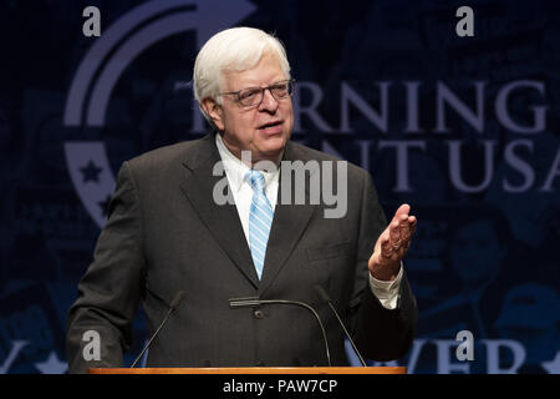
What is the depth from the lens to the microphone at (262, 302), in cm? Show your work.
Edges: (228, 300), (331, 361)
Physical size across the line of sight ≈ 29.8 cm
Size in the image = √((331 − 228)² + (361 − 300)²) = 120 px
Focal length ≈ 2100 px
Distance from the camera = focal length × physical size ÷ size in the image = 2100 × 29.8 ÷ 120 = 521.5 cm
